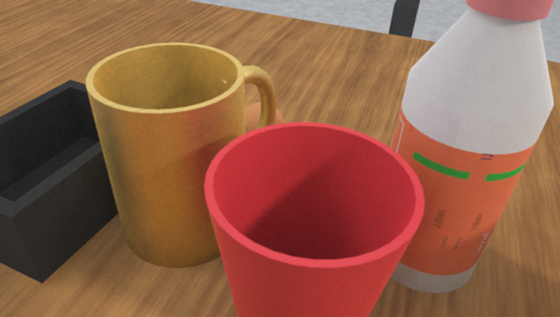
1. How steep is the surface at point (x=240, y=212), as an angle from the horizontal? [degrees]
82
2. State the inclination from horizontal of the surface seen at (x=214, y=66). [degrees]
90
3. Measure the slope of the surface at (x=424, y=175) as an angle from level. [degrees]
90
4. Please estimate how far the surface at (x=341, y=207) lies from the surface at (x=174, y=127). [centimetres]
8.4
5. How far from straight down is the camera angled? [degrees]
53
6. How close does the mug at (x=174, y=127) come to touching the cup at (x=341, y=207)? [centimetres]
1.7
